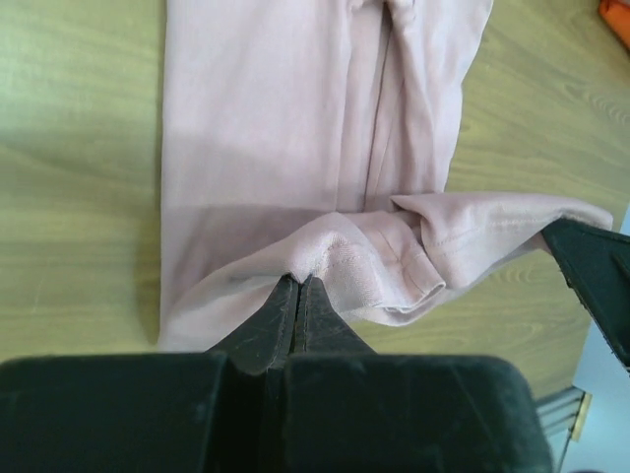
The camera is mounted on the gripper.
How much distance separates the camera from the spot at pixel (475, 142)?
A: 28.6 inches B: 13.5 inches C: 60.7 inches
B: 13.5 inches
What distance is the spot at pixel (258, 112) from the camera at?
A: 5.6 inches B: 13.5 inches C: 8.7 inches D: 3.6 inches
C: 8.7 inches
Work out how far the spot at pixel (358, 243) is from the camera's viewpoint.
A: 3.1 inches B: 6.5 inches C: 13.9 inches D: 29.7 inches
B: 6.5 inches
From where this photo was taken, how far away is the spot at pixel (205, 342)?
A: 16.3 inches B: 8.7 inches C: 2.5 inches D: 4.6 inches
B: 8.7 inches
